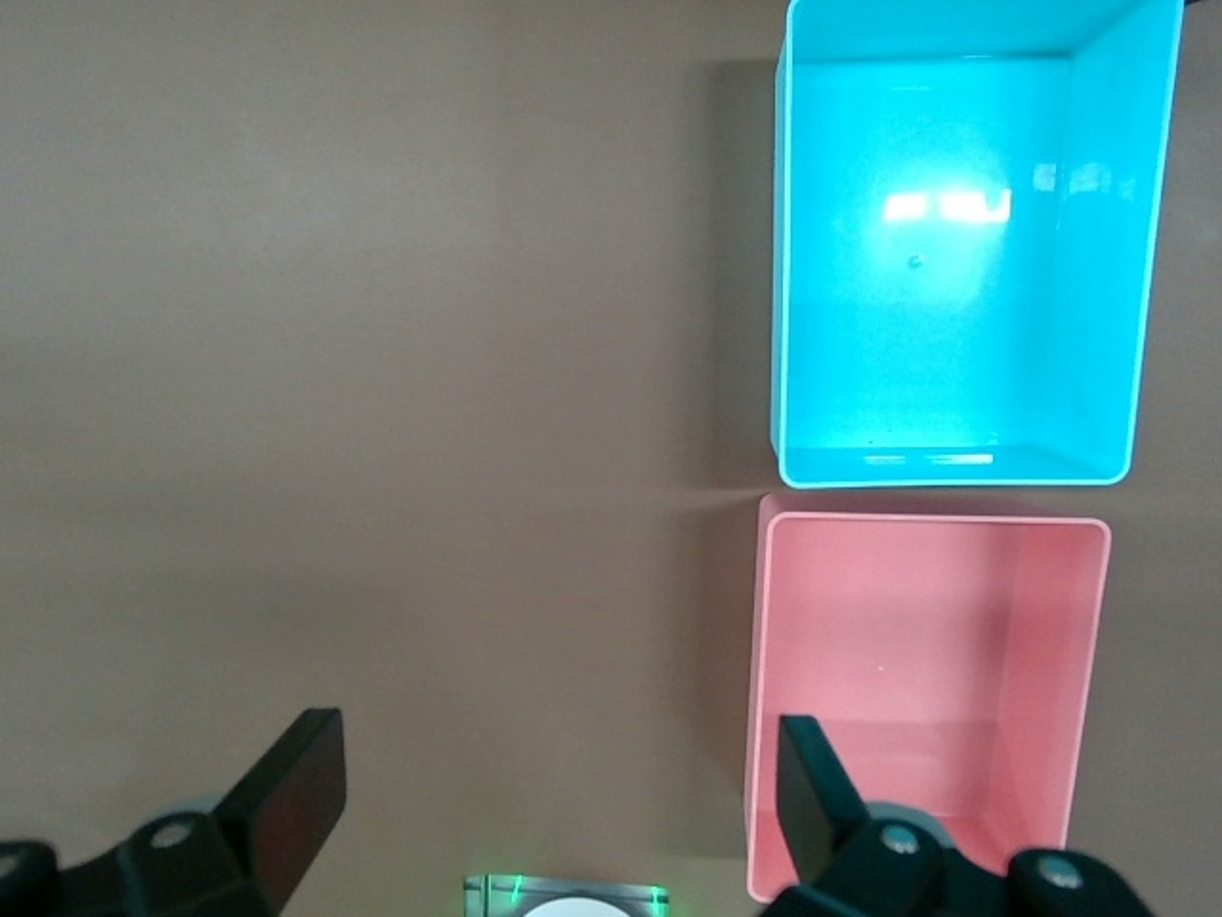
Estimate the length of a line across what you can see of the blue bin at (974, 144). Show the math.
True span ~ 23.3 cm
Edge pixels: (776, 240), (1153, 246)
Apparent span = sqrt((1153 - 776)**2 + (246 - 240)**2) = 377 px
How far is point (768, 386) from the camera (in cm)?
60.0
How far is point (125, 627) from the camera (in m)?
0.669
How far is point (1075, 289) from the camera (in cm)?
54.1
